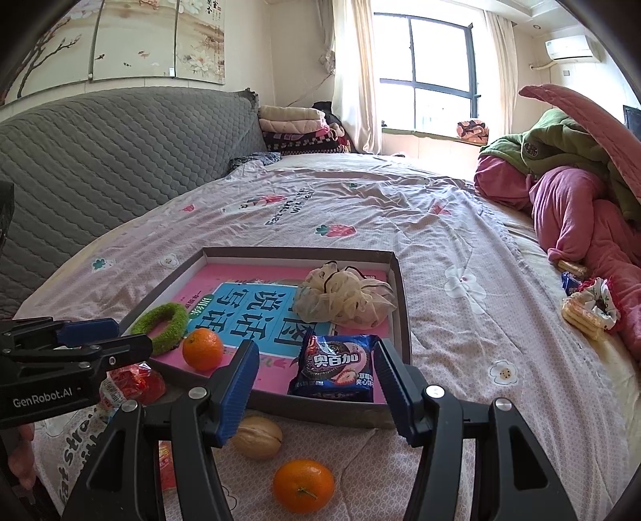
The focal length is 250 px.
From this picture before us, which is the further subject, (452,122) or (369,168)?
(452,122)

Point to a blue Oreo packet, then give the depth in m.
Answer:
(337, 367), 0.175 m

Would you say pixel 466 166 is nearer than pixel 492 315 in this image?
No

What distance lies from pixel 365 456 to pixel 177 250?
450mm

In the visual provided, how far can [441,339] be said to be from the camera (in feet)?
0.75

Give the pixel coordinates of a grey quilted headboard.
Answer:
(100, 160)

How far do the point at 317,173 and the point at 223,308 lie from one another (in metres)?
0.73

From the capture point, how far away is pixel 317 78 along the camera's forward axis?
2.03 m

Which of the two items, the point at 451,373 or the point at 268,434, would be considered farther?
the point at 451,373

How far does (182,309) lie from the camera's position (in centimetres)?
25.2

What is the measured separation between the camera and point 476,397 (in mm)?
166

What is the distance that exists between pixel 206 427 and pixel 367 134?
2732 mm

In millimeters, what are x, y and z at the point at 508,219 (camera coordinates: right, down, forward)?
(540, -172, 529)

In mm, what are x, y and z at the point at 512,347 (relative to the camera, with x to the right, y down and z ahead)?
(214, 74, 202)

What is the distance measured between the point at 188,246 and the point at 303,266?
0.802 feet

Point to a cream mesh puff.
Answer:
(345,301)

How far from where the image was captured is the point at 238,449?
0.14m

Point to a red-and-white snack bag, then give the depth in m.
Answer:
[132,385], 0.146 m

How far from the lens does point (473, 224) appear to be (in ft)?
1.54

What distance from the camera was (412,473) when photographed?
0.12m

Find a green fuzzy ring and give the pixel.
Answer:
(162, 325)

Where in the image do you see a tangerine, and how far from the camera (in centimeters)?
(202,349), 19.1 centimeters

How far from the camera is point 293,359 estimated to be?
0.710ft
